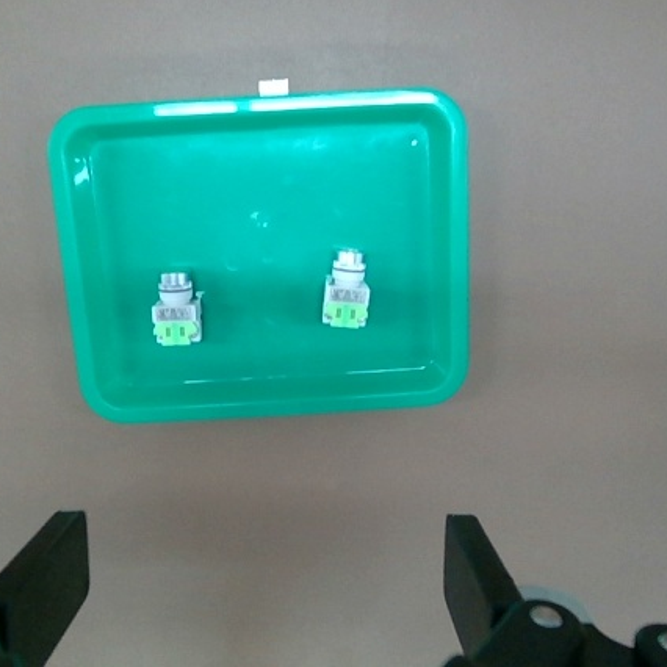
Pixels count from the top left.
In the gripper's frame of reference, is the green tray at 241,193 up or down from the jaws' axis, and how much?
up by 4.7 in
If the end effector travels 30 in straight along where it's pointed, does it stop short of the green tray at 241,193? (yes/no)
no
